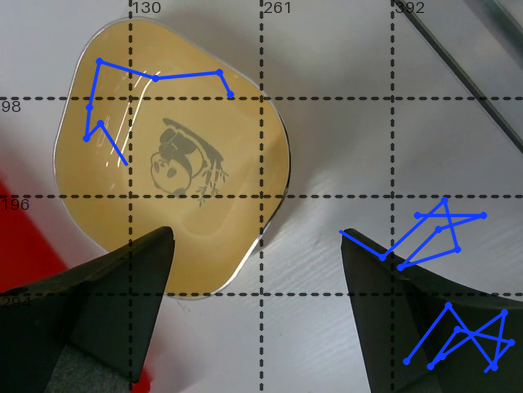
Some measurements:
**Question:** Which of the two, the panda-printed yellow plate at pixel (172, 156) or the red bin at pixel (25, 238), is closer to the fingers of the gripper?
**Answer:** panda-printed yellow plate

